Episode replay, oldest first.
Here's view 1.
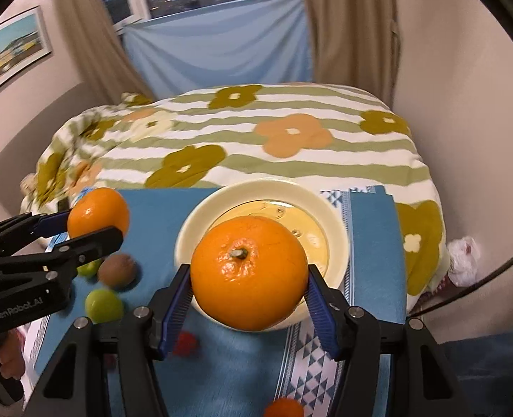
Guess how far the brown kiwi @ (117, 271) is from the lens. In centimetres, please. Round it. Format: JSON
{"result_cm": 23}
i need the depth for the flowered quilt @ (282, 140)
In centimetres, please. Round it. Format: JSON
{"result_cm": 72}
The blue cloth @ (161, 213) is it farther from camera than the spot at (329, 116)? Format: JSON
{"result": false}
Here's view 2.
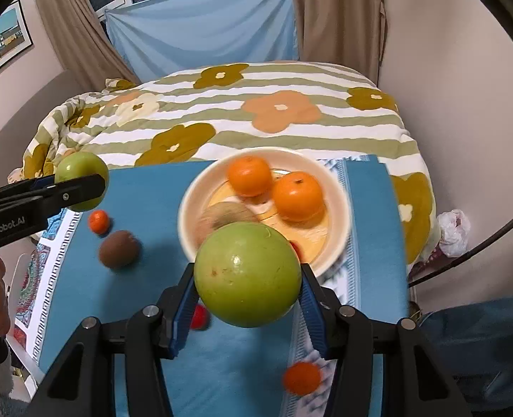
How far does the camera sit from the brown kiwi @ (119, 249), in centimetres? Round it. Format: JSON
{"result_cm": 23}
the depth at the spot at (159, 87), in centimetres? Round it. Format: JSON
{"result_cm": 97}
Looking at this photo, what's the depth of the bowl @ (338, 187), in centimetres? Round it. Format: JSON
{"result_cm": 25}
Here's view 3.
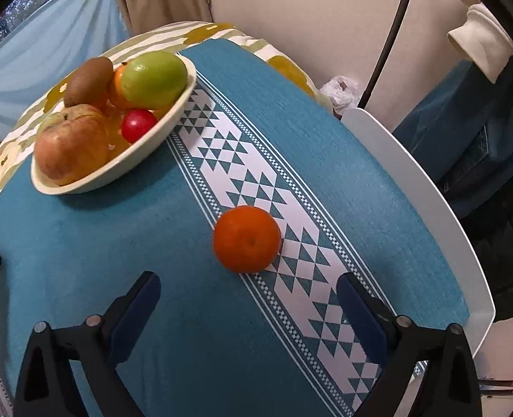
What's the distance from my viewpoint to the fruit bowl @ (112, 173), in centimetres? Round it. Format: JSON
{"result_cm": 13}
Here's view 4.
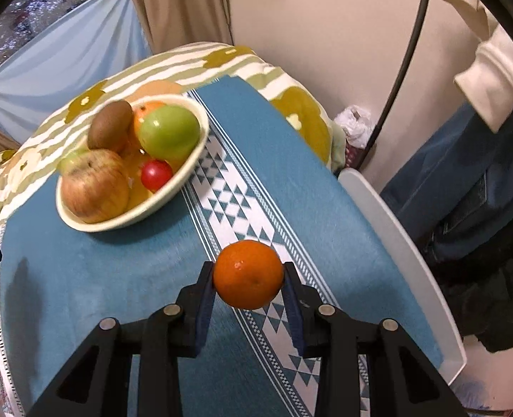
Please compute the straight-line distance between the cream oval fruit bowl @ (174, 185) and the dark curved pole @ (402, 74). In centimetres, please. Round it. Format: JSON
{"result_cm": 46}
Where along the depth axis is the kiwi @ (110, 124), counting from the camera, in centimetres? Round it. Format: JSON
{"result_cm": 17}
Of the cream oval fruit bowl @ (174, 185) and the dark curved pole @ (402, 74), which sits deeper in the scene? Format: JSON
{"result": "dark curved pole"}
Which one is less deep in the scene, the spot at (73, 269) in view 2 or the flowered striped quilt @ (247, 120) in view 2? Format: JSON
{"result": "spot at (73, 269) in view 2"}
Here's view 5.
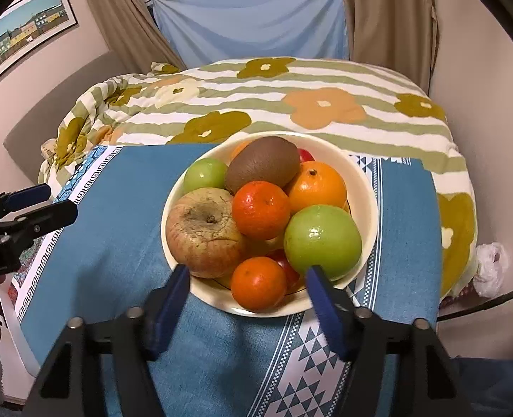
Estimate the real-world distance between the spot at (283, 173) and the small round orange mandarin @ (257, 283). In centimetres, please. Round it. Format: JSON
{"result_cm": 8}
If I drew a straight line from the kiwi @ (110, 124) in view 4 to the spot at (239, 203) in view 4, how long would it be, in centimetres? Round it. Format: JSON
{"result_cm": 15}
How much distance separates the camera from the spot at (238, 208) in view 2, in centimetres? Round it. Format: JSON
{"result_cm": 21}
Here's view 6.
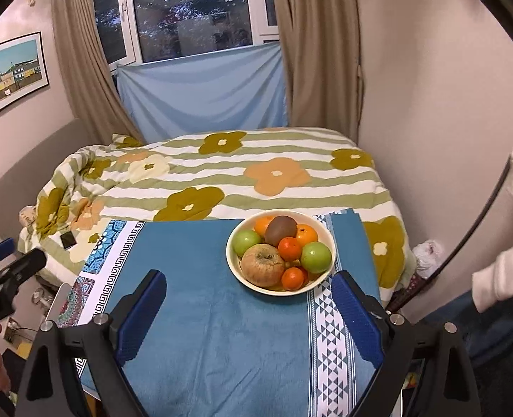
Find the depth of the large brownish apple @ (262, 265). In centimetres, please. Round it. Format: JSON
{"result_cm": 32}
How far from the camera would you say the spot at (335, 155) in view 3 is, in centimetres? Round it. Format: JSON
{"result_cm": 16}
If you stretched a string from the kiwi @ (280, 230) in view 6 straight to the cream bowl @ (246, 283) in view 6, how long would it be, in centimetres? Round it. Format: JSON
{"result_cm": 10}
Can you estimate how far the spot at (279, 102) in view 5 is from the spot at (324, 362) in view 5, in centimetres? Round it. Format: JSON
{"result_cm": 74}
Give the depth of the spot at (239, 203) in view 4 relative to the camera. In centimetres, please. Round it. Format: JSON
{"result_cm": 20}
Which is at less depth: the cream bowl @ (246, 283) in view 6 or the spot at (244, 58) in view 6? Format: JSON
{"result": "cream bowl @ (246, 283) in view 6"}
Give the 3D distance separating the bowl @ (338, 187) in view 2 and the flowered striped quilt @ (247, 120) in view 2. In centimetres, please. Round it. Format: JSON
{"result_cm": 55}
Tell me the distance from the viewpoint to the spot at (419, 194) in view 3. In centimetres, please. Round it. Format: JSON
{"result_cm": 13}
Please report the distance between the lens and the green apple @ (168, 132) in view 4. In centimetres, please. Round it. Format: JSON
{"result_cm": 16}
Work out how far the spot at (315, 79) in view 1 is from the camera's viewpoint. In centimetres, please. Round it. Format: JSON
{"result_cm": 117}
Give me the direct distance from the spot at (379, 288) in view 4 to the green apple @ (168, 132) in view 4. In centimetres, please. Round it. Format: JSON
{"result_cm": 22}
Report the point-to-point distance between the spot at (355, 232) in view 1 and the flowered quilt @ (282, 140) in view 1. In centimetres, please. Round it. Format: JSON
{"result_cm": 53}
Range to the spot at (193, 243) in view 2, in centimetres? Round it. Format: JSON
{"result_cm": 24}
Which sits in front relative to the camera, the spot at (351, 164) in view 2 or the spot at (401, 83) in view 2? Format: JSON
{"result": "spot at (351, 164) in view 2"}
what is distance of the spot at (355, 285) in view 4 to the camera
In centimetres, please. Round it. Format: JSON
{"result_cm": 15}
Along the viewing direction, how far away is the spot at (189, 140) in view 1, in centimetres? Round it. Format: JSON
{"result_cm": 82}
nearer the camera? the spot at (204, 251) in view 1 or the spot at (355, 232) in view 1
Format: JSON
{"result": "spot at (204, 251) in view 1"}
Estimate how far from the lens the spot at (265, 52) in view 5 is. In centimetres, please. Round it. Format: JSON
{"result_cm": 119}
